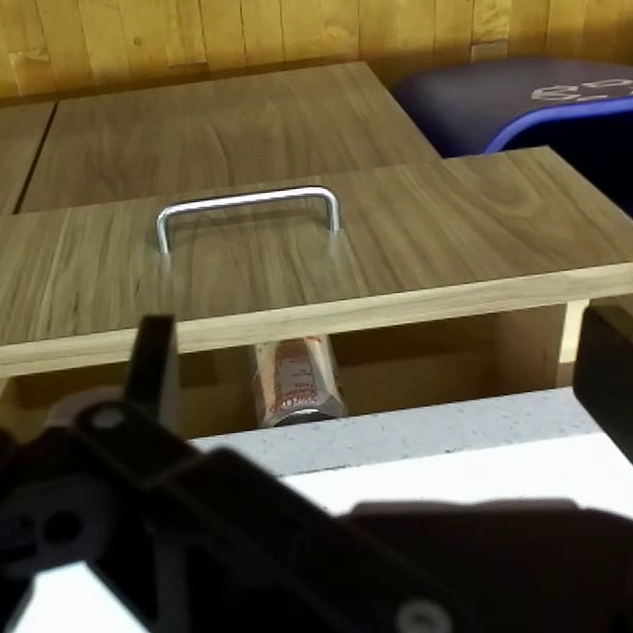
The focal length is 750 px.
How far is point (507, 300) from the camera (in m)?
0.400
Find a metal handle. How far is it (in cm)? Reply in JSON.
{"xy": [296, 192], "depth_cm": 44.6}
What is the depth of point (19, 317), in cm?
41.2
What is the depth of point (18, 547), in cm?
10.4
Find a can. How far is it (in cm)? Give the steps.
Pixel: (296, 384)
Opposite edges: (253, 387), (335, 375)
Span in pixels = sqrt((335 - 253)^2 + (387 - 375)^2) = 83 px
Real span ≈ 5.1 cm
Depth = focal length * real span / span in pixels = 750 * 5.1 / 83 = 46.1 cm
